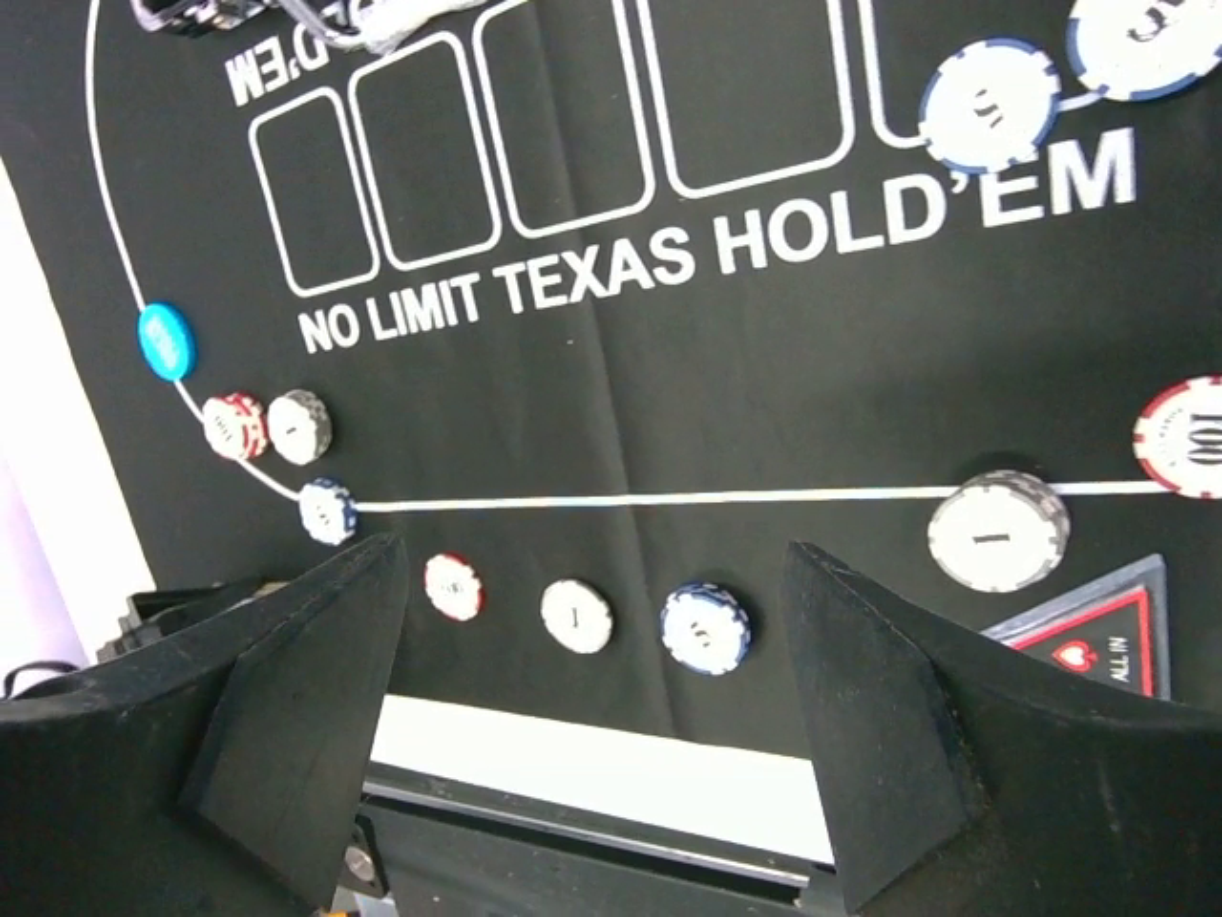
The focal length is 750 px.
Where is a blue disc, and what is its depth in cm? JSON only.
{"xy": [167, 342], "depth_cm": 47.8}
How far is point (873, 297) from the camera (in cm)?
27.4
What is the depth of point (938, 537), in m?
0.27
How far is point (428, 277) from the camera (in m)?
0.37
